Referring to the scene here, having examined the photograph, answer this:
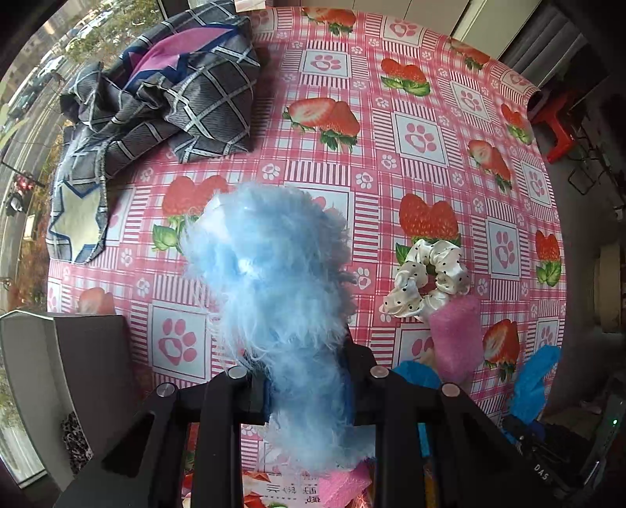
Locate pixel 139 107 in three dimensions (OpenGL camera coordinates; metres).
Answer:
(-0.175, 0.166, -0.162)

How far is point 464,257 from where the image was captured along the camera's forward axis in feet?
0.716

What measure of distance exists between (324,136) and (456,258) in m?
0.177

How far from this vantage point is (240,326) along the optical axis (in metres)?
0.073

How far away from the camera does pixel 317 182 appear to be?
8.64 inches

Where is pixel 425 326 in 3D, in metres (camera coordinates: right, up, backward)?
(0.115, -0.059, -0.208)

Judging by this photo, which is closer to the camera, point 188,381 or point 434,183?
point 188,381

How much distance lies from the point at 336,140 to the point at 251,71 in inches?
5.05

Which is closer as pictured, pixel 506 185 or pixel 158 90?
pixel 158 90

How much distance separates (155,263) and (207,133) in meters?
0.136

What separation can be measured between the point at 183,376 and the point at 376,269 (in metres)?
0.210

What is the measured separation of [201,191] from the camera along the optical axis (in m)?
0.214

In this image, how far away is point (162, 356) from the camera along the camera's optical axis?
193 mm

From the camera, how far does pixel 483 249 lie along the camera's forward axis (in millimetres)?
221

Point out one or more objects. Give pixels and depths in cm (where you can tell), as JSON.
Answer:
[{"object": "strawberry tablecloth", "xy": [411, 132], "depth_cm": 23.5}, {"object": "white dotted scrunchie", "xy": [430, 277]}, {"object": "grey plaid cloth", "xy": [176, 97], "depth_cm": 16.8}, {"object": "pink sponge", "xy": [456, 335], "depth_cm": 15.0}, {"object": "pale open box", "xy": [47, 351]}]

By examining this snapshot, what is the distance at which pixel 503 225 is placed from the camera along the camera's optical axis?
0.226 meters

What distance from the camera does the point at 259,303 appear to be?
7.3 cm
